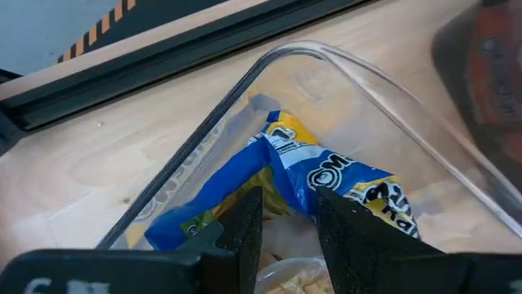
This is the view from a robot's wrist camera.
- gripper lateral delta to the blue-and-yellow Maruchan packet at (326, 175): 1.7 cm to the right.
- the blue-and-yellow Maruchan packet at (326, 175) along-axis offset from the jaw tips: 0.5 cm.
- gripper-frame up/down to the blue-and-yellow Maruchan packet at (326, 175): 0.7 cm up.
